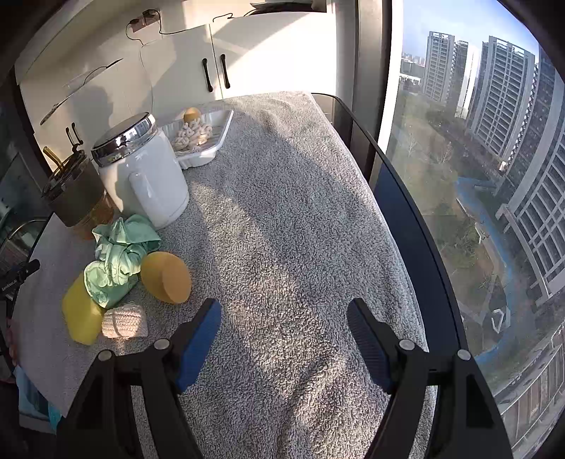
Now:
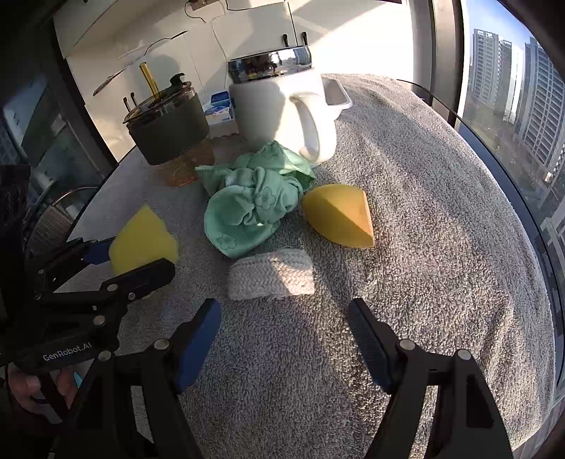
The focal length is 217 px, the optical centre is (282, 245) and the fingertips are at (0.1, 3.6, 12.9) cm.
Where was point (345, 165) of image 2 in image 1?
[195, 217]
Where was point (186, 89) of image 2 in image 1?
[80, 162]
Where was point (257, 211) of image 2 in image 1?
[110, 277]
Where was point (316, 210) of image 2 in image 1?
[143, 275]
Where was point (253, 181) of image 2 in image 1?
[106, 256]
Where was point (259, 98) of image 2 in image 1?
[112, 181]
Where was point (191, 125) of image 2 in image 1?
[87, 193]
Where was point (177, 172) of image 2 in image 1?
[85, 230]
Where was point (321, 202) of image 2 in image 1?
[144, 270]
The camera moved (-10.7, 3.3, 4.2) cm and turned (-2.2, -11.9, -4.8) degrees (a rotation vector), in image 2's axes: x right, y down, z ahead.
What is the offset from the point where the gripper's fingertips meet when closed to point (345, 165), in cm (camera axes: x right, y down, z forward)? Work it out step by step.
Match in image 1: (195, 217)
Lens distortion: too large to triangulate
Estimated depth ≈ 19.8 cm
Right of the camera ≈ 6.1 cm
Down from the camera ≈ -7.9 cm
Offset = (right, down, depth) - fingertips = (6.1, -7.9, 19.8) - (0.1, 3.6, 12.9) = (6.0, -11.5, 6.9) cm
Would closing now pinch that exact spot? no
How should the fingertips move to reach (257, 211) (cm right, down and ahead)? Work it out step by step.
Match in image 1: (110, 277)
Lens distortion: too large to triangulate
Estimated depth ≈ 13.4 cm
Right of the camera = (x - centre x) × depth / focal length = (257 - 282) × 13.4 / 217 = -1.5 cm
Down from the camera = (y - centre y) × depth / focal length = (211 - 245) × 13.4 / 217 = -2.1 cm
Offset = (right, down, depth) - fingertips = (-1.5, -2.1, 13.4) - (0.1, 3.6, 12.9) = (-1.6, -5.7, 0.5) cm
Would closing now pinch that exact spot? no
